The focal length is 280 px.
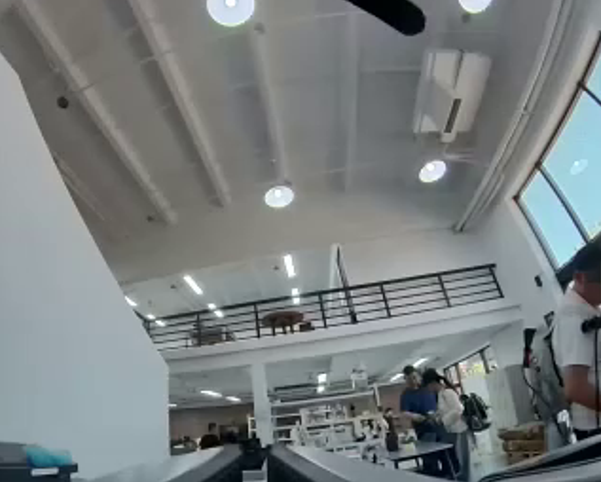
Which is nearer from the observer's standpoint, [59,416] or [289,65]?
[59,416]

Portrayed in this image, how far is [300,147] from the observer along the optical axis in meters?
5.626

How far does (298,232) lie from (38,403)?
17.880 ft

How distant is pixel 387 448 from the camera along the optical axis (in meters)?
2.548

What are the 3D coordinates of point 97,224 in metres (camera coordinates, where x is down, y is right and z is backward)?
(-0.553, -4.492, -5.569)

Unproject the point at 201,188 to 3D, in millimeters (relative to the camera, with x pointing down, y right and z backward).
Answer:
(-1177, -2079, -6024)

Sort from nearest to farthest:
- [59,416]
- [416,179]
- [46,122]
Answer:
[59,416]
[46,122]
[416,179]

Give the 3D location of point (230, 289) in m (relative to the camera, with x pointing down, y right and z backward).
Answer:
(1.276, -1.880, -7.484)

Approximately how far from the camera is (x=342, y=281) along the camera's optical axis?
19.592ft

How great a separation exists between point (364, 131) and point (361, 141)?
207mm

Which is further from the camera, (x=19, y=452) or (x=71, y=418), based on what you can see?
(x=71, y=418)

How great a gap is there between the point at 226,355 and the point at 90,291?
3.199 metres

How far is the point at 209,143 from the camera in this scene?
17.368 ft

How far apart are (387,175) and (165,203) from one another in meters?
4.863

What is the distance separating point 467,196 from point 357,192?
2516mm

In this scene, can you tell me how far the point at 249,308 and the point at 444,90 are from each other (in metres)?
5.013

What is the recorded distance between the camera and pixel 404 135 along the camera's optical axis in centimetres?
564.6

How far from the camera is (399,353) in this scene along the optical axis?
5.536 meters

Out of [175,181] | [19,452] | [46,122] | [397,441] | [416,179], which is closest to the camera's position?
[19,452]

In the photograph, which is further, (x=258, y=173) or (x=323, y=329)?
(x=258, y=173)

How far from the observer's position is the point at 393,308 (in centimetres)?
537.0

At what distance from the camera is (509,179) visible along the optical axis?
4992 mm

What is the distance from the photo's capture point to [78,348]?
1749mm
